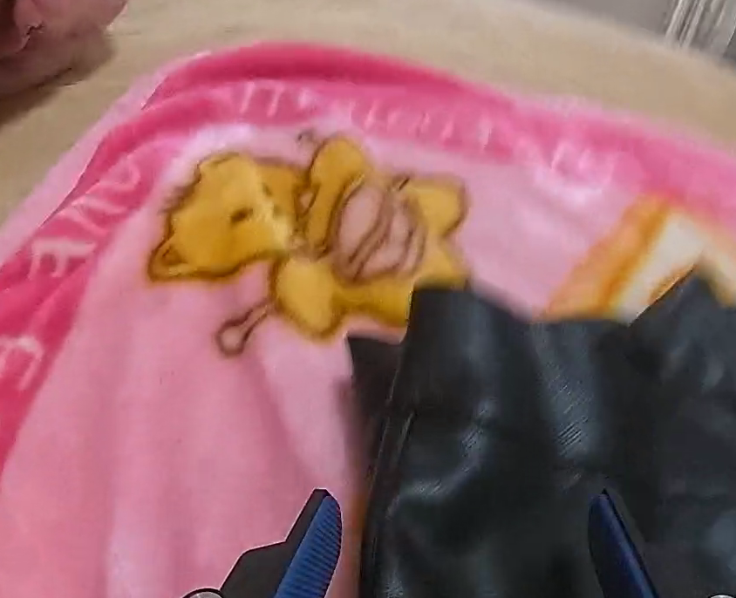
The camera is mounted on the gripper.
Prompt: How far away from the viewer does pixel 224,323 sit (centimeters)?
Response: Maybe 25.3 centimeters.

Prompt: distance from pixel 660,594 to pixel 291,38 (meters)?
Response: Looks like 0.758 meters.

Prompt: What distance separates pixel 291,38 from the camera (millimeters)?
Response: Maybe 683 millimeters.

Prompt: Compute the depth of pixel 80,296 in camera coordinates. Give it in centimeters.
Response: About 26.3 centimeters from the camera.

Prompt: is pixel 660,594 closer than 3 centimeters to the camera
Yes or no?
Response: no

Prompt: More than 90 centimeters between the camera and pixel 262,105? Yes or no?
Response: no

